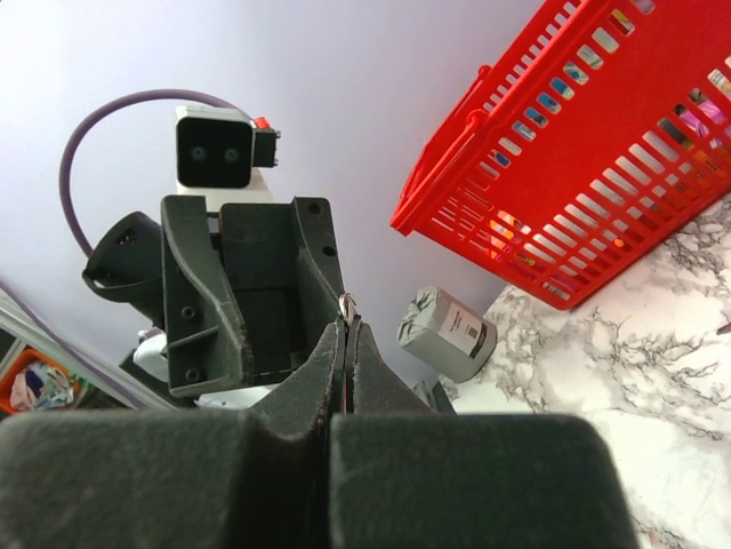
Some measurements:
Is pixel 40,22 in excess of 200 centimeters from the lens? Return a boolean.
false
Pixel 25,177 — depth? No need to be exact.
71 centimeters
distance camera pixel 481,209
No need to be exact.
47 centimeters
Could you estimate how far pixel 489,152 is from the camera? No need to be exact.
43 centimeters
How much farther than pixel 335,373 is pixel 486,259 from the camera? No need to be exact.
40 centimeters
